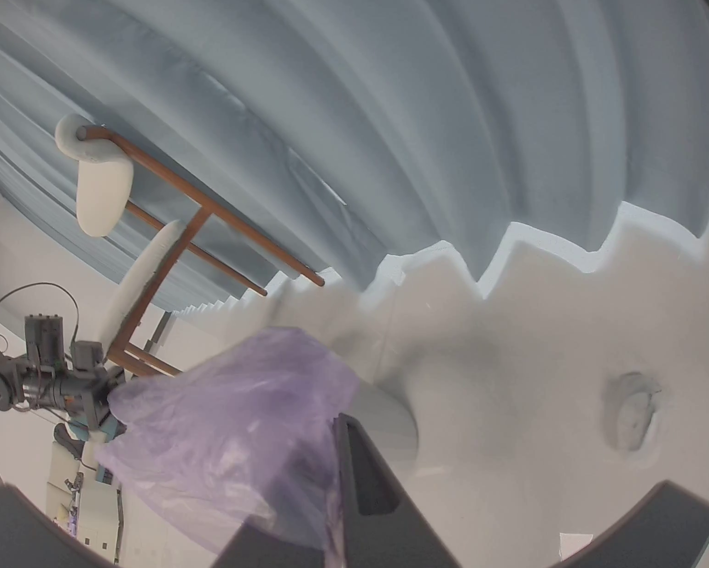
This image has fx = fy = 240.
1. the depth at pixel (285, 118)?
about 0.291 m
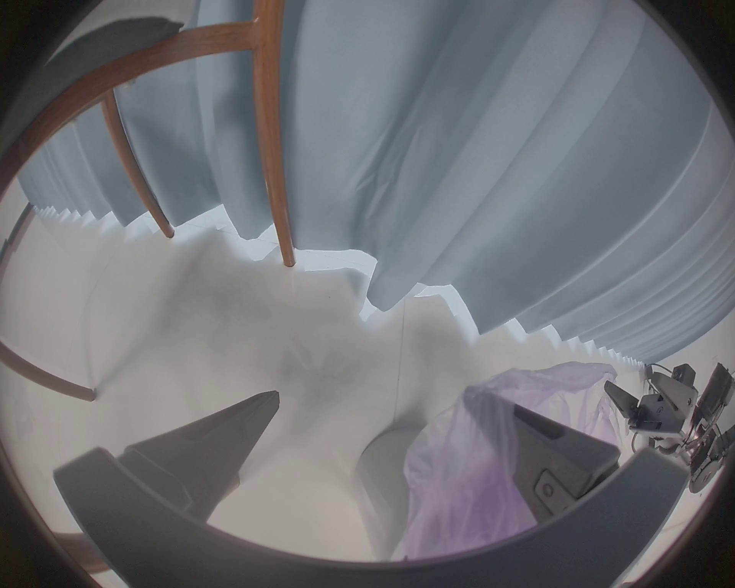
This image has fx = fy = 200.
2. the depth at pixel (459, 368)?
about 0.389 m
